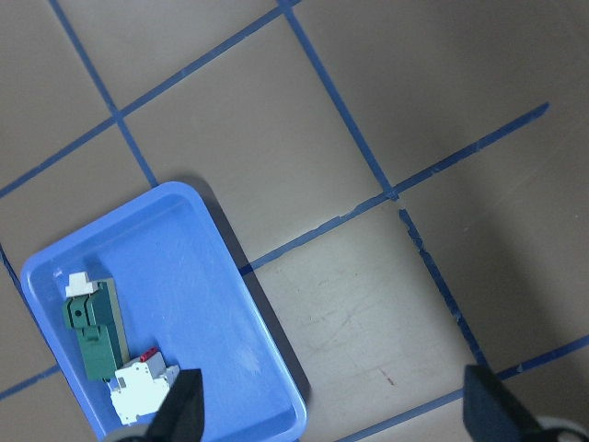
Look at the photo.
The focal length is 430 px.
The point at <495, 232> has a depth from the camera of 0.464 meters.
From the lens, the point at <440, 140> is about 0.465 meters away.
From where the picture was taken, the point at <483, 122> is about 0.456 meters away.
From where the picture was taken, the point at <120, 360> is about 0.523 meters away.
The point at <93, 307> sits 0.498 meters from the camera.
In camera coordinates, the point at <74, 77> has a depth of 0.523 meters.
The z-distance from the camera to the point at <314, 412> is 0.515 meters.
